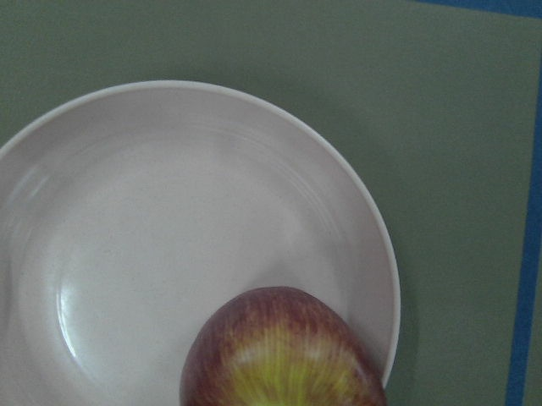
<question>How far back from the lens is the point at column 53, row 33?</question>
<answer>18.9 cm from the camera.</answer>
<question>Which of the point at column 318, row 276 and the point at column 198, row 364 is at the greater distance from the camera?</question>
<answer>The point at column 318, row 276 is the more distant one.</answer>
<question>How much distance separates the camera from the point at column 537, row 186?</question>
<answer>It's roughly 20.7 cm from the lens.</answer>
<question>distance from camera to the point at column 144, row 259?</question>
<answer>The depth is 19.2 cm.</answer>
